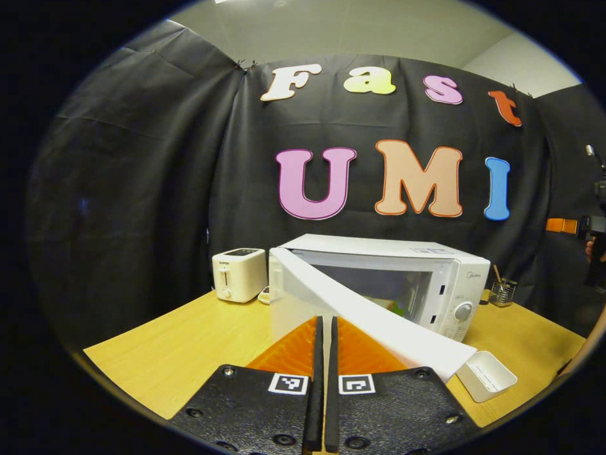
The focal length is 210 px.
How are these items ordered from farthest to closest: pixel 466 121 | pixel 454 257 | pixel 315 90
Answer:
pixel 315 90 → pixel 466 121 → pixel 454 257

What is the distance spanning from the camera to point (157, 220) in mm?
547

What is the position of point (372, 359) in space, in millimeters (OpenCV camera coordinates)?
(33, 77, 82)

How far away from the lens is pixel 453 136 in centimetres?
55.3

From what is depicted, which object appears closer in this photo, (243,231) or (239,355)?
(239,355)

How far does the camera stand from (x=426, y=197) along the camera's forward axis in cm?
59.8

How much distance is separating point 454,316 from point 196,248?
83.5cm

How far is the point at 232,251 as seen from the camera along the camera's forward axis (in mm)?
668

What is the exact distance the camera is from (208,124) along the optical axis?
0.711 meters

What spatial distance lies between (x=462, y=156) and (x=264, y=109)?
0.840 metres

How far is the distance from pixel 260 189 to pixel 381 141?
1.604ft

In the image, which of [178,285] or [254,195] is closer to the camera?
[178,285]

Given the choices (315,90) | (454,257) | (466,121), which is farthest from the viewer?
(315,90)

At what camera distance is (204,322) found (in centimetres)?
39.8

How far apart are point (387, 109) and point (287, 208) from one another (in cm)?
57.5

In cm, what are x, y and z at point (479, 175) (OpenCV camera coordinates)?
(64.4, -22.5, 53.9)

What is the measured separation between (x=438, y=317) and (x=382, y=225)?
0.421 m

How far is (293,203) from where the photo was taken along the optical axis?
73.7 centimetres

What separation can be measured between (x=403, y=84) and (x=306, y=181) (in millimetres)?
638

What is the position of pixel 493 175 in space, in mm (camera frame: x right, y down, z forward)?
(714, -232, 517)

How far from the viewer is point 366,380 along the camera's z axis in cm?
5.9

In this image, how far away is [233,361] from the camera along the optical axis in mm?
275

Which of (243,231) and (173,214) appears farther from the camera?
(243,231)
